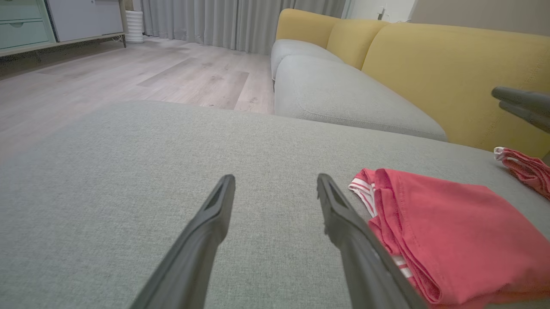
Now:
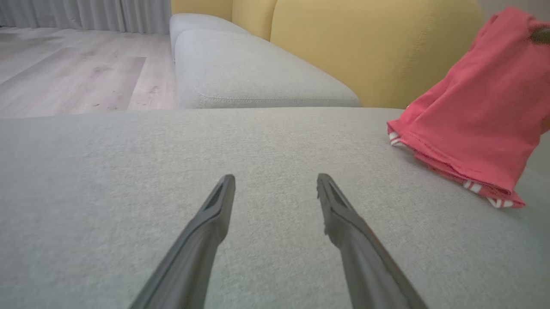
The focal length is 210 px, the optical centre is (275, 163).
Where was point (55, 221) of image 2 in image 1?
[249, 163]
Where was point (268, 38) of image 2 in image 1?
[360, 68]
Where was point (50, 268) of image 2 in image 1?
[253, 183]
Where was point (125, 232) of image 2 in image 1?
[286, 178]
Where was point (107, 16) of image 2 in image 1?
[224, 36]
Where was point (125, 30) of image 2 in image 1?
[235, 48]
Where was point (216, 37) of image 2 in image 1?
[316, 63]
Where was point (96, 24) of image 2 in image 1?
[214, 41]
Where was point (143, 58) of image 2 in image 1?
[247, 73]
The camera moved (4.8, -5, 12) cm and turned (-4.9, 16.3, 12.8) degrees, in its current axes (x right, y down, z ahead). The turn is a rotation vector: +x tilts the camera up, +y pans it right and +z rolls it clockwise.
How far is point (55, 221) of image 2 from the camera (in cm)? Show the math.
Same point in image 1: (249, 163)
Lens distortion: too large to triangulate
Depth by eye: about 14.8 cm
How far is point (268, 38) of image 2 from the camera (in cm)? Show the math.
Same point in image 1: (360, 68)
Lens distortion: small
With the camera's turn undone = (360, 68) rotated by (4.9, -16.3, -12.8) degrees = (275, 42)
Parallax in x = 275 - 268 = 7 px, too small to triangulate
Depth by eye: about 147.8 cm
